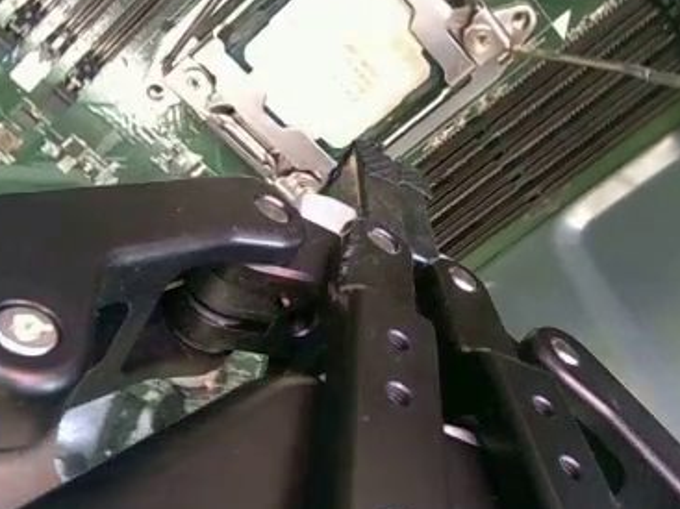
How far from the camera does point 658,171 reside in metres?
0.237

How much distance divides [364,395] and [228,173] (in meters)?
0.164

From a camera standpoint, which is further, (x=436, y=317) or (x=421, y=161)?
(x=421, y=161)

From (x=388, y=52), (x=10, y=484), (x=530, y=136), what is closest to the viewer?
(x=10, y=484)

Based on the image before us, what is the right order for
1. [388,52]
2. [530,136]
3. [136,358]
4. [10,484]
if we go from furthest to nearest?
[530,136] > [388,52] > [136,358] > [10,484]

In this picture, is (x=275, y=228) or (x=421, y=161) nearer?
(x=275, y=228)

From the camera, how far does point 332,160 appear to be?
0.226 meters

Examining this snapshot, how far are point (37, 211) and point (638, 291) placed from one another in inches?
6.84

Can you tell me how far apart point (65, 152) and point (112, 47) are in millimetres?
39

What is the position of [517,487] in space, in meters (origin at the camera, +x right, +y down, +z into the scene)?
(0.020, 0.026, 0.082)

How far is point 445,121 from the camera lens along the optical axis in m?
0.225

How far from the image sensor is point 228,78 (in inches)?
8.27

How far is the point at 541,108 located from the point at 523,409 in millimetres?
156

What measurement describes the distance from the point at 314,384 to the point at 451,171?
16.0cm

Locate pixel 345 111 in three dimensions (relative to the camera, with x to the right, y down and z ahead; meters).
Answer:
(0.002, -0.042, 0.217)

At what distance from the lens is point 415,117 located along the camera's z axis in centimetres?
22.2

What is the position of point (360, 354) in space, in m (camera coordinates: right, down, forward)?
(0.002, 0.011, 0.085)

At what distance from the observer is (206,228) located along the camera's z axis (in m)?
0.099

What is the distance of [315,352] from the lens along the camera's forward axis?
99 mm

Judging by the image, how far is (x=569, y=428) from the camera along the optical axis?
0.093m

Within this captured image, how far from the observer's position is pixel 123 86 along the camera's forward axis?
0.215 meters

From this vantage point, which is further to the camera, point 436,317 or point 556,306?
point 556,306

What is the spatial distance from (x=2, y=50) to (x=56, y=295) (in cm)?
14.3
